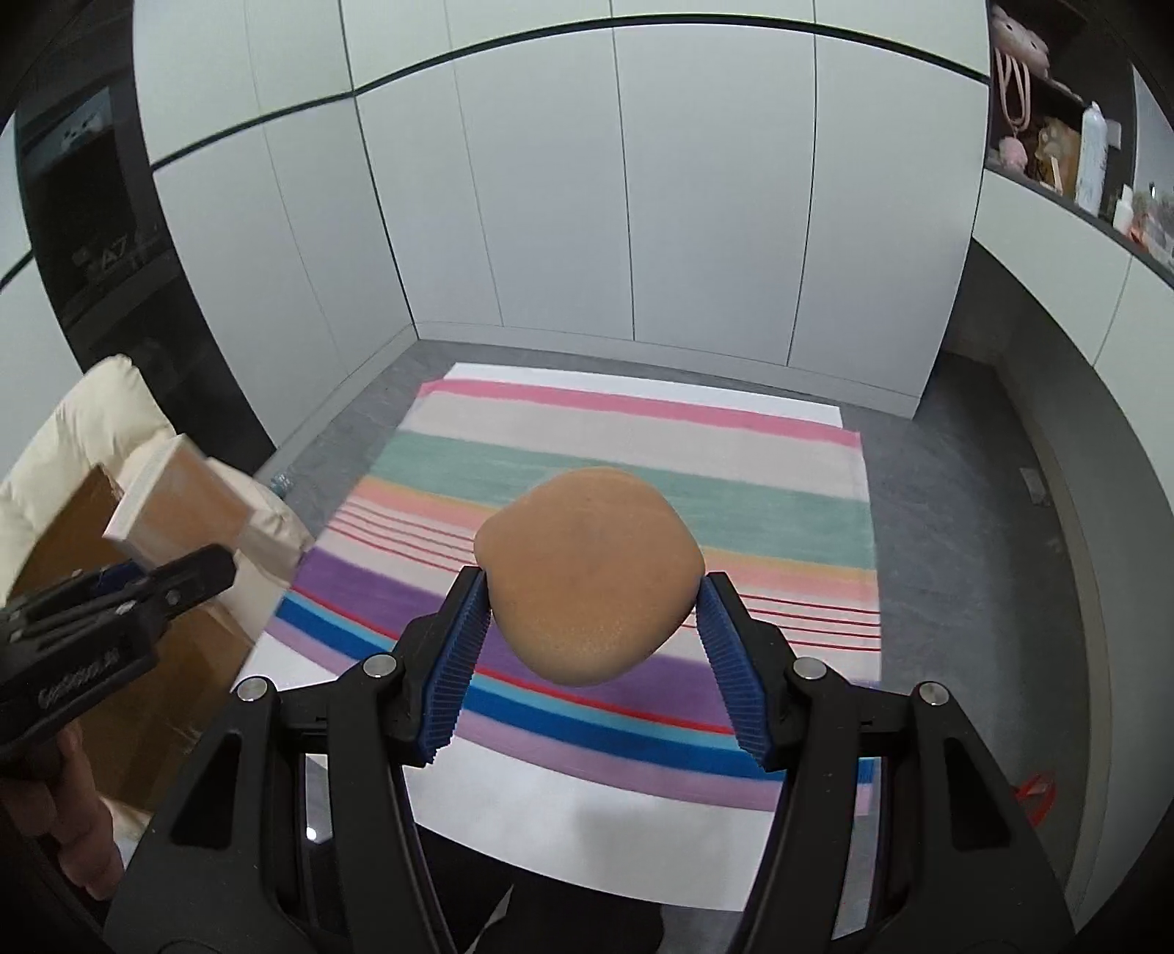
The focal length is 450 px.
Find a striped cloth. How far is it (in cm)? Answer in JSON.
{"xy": [772, 494], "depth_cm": 42.9}
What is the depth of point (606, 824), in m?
0.238
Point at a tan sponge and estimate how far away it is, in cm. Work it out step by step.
Location: (593, 568)
Edges: (500, 629), (678, 516)
Apparent size = sqrt((678 - 500)^2 + (629 - 516)^2) = 211 px
Real size: about 5.8 cm
Depth = focal length * real size / apparent size = 450 * 5.8 / 211 = 12.4 cm
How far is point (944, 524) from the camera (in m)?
0.868
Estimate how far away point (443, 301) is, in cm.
151.1
